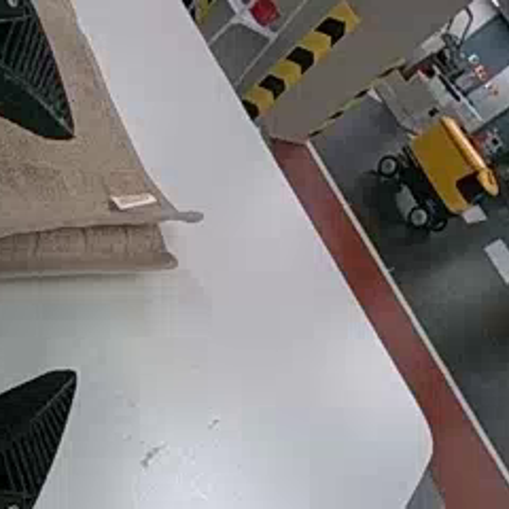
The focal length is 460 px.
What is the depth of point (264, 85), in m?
2.312
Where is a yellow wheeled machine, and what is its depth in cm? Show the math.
Position in the image: (440, 168)
Edges: (412, 142), (462, 213)
Size in the image = sqrt((462 - 412)**2 + (213 - 142)**2) = 87 px
True size ~ 73.4 cm
Depth = focal length * true size / size in the image = 460 * 73.4 / 87 = 388.1 cm
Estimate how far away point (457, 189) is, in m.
3.739
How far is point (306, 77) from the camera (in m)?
2.348
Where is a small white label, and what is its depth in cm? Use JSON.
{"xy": [126, 202], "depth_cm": 31.7}
